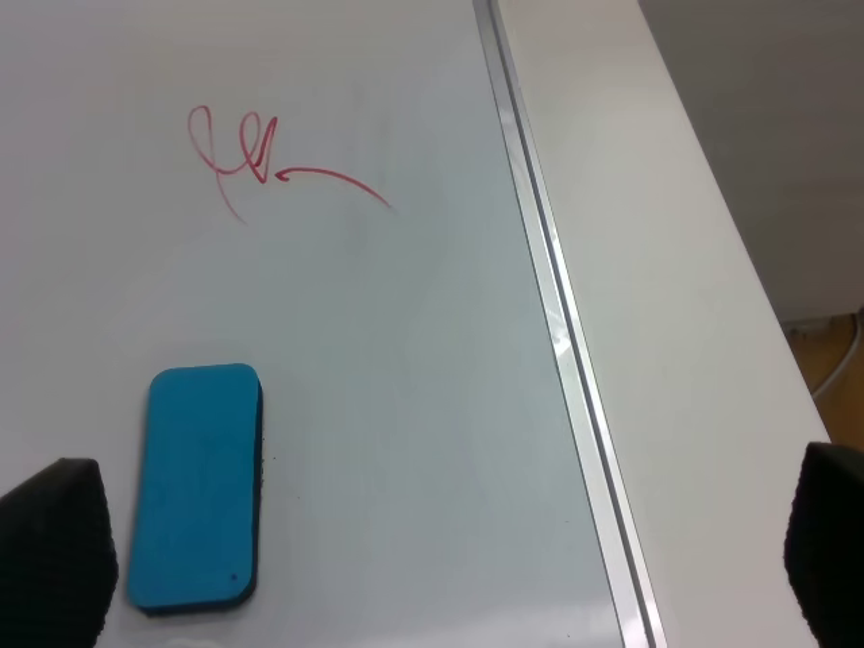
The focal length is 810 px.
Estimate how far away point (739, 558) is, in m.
0.376
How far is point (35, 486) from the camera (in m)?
0.105
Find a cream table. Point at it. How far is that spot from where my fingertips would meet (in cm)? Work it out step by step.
Where the fingertips would meet: at (460, 537), depth ≈ 12.0 cm
Cream table: at (674, 339), depth ≈ 45.4 cm
Ahead = object depth - fingertip depth = 45.4 - 12.0 = 33.4 cm
Right of the fingertips ≈ 13.2 cm
Down from the fingertips ≈ -2.5 cm
Straight-line distance = √(ahead² + right² + down²) = √(33.4² + 13.2² + (-2.5)²) = 36.0 cm
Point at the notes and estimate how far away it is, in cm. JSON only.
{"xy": [270, 165], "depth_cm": 52.7}
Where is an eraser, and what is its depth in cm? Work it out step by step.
Position in the image: (195, 486)
Edge pixels: (190, 612), (202, 366)
Size in pixels = √((202 - 190)² + (612 - 366)²) = 246 px
Actual size ≈ 12.6 cm
Depth = focal length · actual size / size in pixels = 810 · 12.6 / 246 = 41.5 cm
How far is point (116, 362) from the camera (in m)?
0.443
